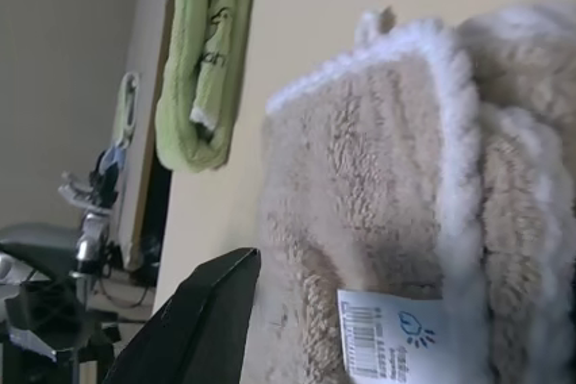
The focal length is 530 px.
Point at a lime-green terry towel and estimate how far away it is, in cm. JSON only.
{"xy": [198, 104], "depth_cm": 41.1}
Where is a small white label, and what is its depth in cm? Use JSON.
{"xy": [398, 353], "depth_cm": 13.1}
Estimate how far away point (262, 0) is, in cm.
39.8
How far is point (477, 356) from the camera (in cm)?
11.2
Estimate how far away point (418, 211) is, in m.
0.127
